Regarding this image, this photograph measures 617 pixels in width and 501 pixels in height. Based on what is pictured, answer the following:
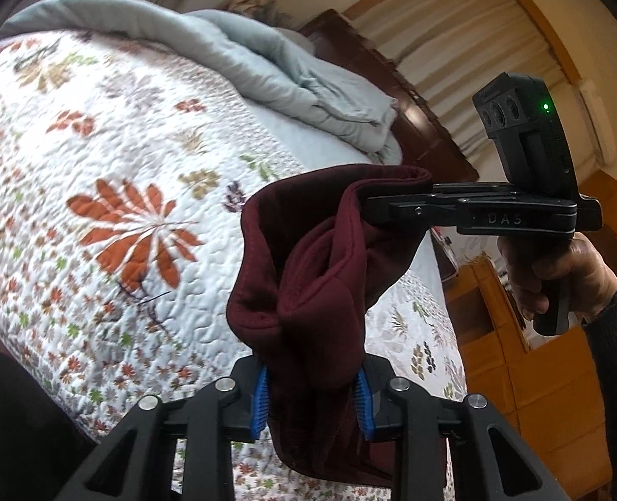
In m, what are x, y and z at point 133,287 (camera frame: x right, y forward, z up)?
(-0.167, 0.207, -0.032)

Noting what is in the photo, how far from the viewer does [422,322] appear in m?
0.652

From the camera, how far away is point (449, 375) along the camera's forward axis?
60.2 centimetres

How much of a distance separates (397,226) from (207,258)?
0.774 ft

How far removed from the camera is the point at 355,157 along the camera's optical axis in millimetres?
1185

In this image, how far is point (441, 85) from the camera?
1408 mm

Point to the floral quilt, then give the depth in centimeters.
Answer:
(112, 156), 24.7 centimeters

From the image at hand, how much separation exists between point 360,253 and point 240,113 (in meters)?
0.666

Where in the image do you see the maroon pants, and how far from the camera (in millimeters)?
(312, 302), 79 millimeters

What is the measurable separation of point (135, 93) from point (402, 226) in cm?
49.9

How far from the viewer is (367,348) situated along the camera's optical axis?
426mm

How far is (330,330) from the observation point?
80 mm

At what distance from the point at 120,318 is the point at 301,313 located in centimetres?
20.1

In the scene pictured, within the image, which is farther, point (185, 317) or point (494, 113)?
point (185, 317)

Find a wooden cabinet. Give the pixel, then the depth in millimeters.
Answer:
[495,360], 1327 millimeters

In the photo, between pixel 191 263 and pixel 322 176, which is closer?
pixel 322 176

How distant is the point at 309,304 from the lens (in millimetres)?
79

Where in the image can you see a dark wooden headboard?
(402,106)

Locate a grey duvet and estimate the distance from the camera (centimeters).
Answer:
[270,71], 74.8 centimeters

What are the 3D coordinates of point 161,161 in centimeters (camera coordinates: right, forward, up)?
(-21.0, 31.8, 13.0)

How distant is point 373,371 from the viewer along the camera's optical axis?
8.4cm

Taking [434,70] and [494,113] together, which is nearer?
[494,113]
